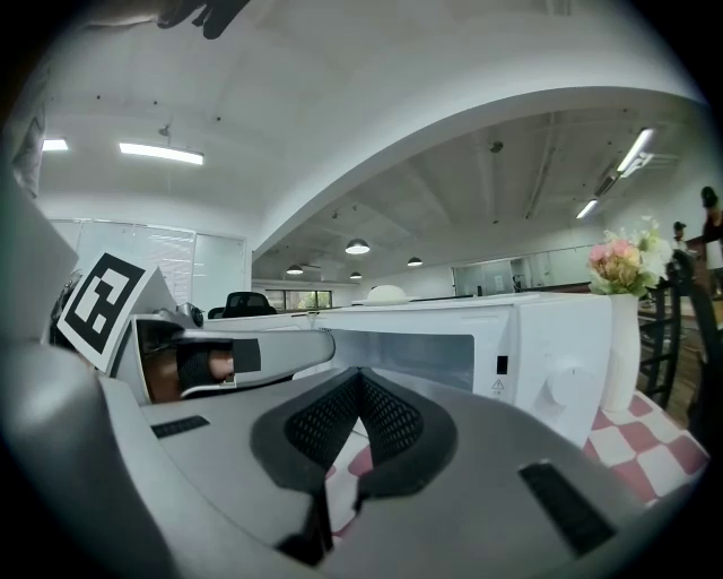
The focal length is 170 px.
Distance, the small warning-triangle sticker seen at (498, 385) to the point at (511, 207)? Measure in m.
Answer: 5.001
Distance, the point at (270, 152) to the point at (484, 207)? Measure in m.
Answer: 4.533
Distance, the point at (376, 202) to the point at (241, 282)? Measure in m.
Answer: 3.154
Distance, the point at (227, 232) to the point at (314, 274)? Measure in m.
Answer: 3.116
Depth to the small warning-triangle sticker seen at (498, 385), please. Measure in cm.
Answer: 14.6
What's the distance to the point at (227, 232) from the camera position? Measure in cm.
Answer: 250.1
